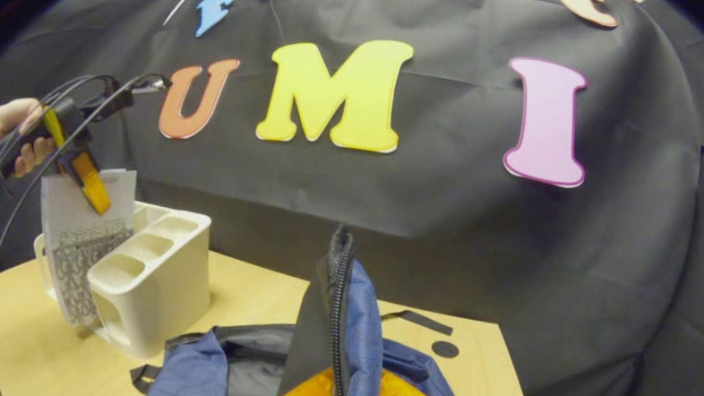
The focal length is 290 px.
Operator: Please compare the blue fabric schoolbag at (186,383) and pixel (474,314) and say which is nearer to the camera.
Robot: the blue fabric schoolbag at (186,383)
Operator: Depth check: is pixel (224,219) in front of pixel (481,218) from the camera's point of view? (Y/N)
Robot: N
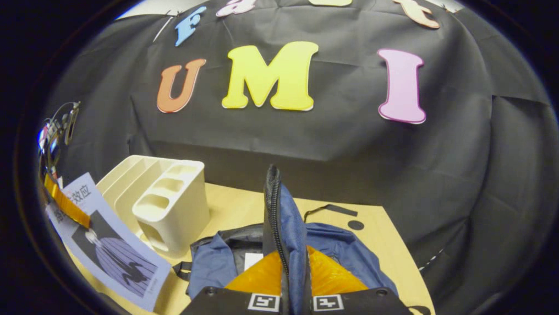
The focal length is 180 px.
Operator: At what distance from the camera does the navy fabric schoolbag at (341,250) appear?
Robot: 299 mm
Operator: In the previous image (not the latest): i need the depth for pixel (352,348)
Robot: 112 mm
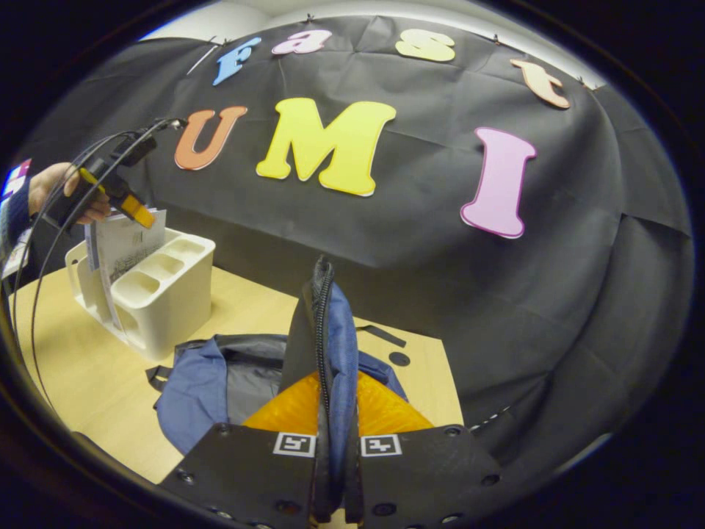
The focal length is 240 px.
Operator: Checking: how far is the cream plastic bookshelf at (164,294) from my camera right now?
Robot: 276 mm
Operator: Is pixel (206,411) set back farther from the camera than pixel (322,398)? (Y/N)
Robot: Y
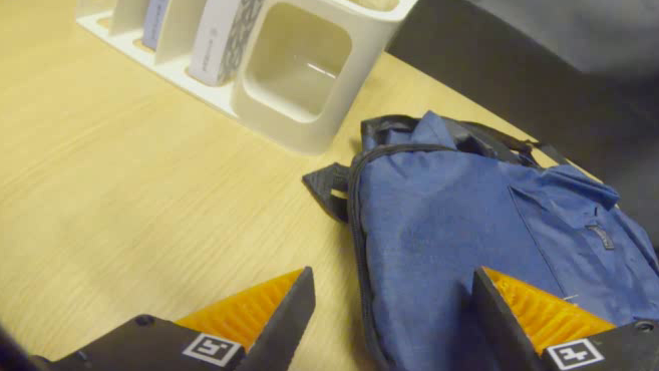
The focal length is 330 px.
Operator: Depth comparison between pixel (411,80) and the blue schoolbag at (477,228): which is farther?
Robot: pixel (411,80)
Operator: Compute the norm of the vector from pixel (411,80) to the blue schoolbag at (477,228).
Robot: 409 mm
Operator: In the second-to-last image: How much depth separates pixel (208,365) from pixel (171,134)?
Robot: 300 mm
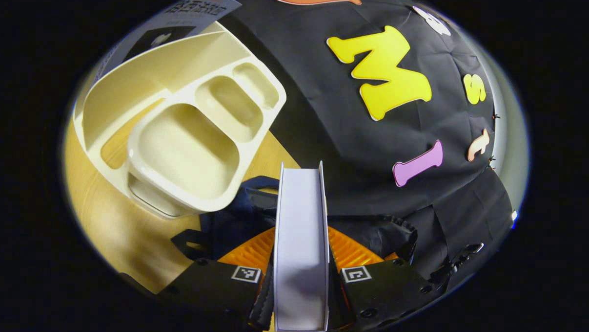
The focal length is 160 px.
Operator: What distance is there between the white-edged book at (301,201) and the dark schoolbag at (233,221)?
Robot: 148 mm
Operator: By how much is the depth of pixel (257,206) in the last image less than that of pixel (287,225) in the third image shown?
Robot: 344 mm
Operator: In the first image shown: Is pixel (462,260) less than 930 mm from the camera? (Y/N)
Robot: Y
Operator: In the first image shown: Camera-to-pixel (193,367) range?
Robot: 271 mm
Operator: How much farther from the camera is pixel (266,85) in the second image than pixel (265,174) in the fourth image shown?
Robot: 335 mm
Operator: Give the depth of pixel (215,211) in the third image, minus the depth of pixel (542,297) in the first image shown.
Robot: 172 mm
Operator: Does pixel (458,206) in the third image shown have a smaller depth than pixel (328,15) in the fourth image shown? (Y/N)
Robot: N
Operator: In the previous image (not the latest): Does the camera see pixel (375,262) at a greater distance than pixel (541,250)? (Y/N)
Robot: N
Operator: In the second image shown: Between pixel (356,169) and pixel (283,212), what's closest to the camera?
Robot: pixel (283,212)
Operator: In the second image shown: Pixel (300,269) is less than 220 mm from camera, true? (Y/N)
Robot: Y
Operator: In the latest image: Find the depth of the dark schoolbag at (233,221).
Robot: 216 mm
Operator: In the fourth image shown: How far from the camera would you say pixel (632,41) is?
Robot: 329 mm
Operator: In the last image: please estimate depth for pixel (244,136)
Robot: 161 mm
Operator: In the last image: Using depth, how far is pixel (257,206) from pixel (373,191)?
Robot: 583 mm
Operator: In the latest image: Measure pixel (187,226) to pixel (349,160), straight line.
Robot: 550 mm
